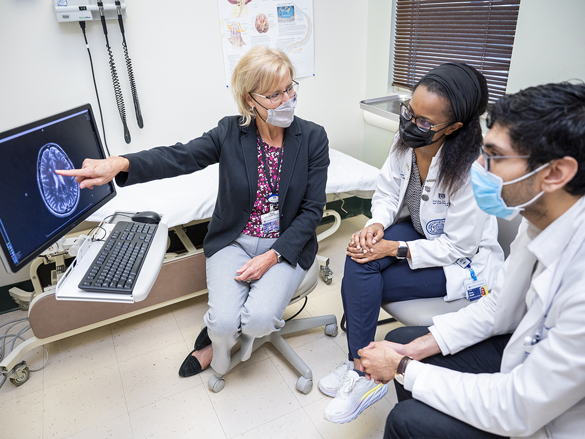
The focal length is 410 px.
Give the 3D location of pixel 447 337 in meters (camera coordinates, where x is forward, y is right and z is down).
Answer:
(1.22, 0.46, 0.35)

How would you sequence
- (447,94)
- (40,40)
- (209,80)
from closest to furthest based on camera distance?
1. (447,94)
2. (40,40)
3. (209,80)

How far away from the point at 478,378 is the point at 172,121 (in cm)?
211

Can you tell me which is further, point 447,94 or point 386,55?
point 386,55

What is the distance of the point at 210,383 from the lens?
5.68ft

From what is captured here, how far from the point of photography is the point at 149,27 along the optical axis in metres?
2.22

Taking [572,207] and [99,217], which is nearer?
[572,207]

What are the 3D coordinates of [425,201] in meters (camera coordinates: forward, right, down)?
(1.58, 0.51, -0.07)

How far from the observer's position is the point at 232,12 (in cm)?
239

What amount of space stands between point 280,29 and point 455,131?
155 centimetres

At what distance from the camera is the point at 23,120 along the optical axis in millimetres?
2117

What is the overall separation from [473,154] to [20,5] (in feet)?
7.10

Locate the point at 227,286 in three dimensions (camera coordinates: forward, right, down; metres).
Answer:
(1.62, -0.26, 0.27)

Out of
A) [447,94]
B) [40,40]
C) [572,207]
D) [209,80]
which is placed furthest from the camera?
[209,80]

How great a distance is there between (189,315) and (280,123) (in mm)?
1192

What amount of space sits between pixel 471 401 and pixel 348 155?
225 centimetres

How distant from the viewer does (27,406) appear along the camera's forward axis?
66.7 inches

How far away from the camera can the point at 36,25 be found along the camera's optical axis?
6.54ft

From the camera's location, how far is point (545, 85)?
3.00ft

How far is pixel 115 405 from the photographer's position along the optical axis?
1.70 metres

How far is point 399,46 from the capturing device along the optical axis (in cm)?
263

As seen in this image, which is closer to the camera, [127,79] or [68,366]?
[68,366]

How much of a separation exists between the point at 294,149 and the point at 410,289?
71 centimetres
